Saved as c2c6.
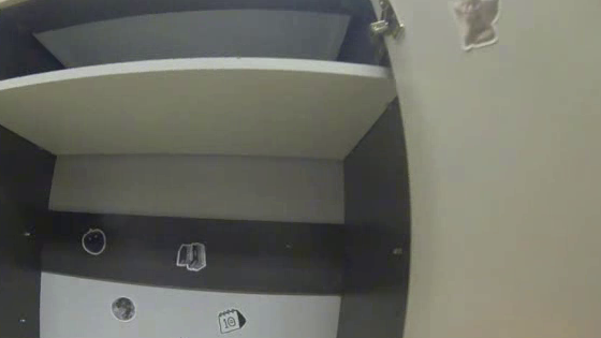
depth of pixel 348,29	454 mm
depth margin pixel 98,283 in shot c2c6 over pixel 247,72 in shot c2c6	119 mm
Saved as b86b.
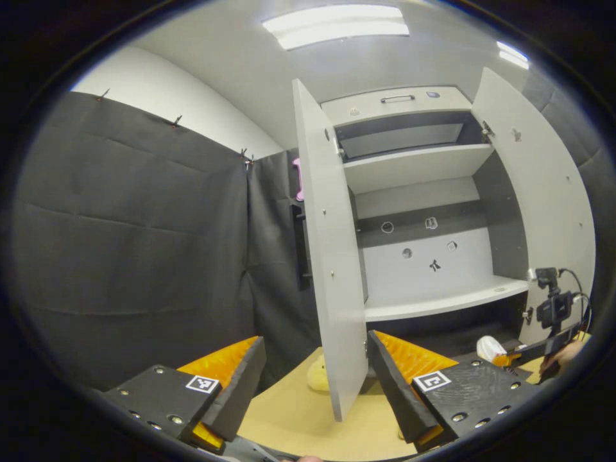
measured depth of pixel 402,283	652 mm
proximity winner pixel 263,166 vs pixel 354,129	Pixel 354,129
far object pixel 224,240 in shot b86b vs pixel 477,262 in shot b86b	Pixel 224,240 in shot b86b
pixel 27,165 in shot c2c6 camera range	408 mm
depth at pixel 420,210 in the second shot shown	640 mm
